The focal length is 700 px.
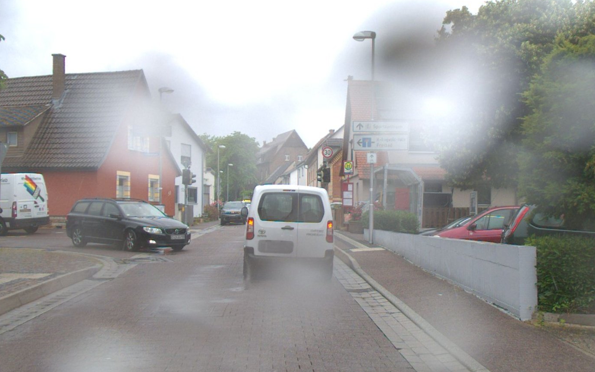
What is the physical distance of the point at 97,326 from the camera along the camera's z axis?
8.47 m

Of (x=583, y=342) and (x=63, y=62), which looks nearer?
(x=583, y=342)

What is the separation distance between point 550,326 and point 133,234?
14.8m

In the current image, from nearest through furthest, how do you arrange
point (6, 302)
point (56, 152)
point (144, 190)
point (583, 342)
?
point (583, 342), point (6, 302), point (56, 152), point (144, 190)

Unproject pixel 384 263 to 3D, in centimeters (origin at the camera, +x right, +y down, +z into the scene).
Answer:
(194, 166, 1550)

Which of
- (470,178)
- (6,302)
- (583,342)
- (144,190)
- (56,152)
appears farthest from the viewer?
(144,190)

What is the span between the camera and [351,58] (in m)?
21.3

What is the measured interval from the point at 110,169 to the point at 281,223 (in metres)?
23.7

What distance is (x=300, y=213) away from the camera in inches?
514

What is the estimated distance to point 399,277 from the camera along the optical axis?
13156 mm

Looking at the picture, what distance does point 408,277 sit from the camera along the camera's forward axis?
1298 cm

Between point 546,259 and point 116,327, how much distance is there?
5336 millimetres

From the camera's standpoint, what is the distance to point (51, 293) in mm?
11609

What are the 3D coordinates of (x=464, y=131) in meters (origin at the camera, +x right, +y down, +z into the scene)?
(5.93, -1.85, 24.47)

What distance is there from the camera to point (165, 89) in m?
32.8

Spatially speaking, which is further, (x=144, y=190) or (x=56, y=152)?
(x=144, y=190)

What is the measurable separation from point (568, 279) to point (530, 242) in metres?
0.84

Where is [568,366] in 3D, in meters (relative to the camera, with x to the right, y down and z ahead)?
(2.51, 1.59, 6.28)

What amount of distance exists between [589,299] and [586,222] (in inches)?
60.5

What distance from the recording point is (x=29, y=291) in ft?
35.6

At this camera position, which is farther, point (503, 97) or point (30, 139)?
point (30, 139)

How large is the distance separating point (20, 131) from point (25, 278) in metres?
26.3

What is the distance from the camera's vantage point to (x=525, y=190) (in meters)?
9.50
